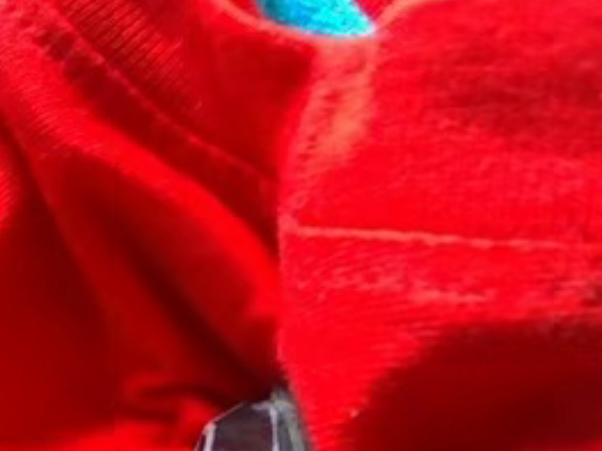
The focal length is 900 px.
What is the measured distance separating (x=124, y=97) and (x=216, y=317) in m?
0.024

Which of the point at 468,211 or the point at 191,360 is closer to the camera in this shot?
the point at 468,211

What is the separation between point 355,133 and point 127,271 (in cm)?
3.8

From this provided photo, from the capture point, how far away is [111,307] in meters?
0.097

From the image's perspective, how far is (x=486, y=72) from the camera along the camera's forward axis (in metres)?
0.063

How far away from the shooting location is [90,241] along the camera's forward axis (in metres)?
0.094

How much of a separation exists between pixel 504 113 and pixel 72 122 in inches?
1.77

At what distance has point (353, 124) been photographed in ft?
0.218

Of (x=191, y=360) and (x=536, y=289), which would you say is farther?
(x=191, y=360)

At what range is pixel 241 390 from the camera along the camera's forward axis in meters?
0.094

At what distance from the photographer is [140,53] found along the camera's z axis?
8.9 centimetres

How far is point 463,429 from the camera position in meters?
0.060

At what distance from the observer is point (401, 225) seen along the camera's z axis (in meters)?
0.062

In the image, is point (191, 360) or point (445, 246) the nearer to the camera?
point (445, 246)

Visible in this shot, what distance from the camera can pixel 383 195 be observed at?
2.50 inches

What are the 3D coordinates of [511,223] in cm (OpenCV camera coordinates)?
(1.4, 0.0, 6.0)

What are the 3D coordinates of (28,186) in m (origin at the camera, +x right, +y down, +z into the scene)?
(-0.029, -0.004, 0.097)

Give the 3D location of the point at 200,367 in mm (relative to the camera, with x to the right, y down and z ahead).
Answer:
(-11, 16, 96)
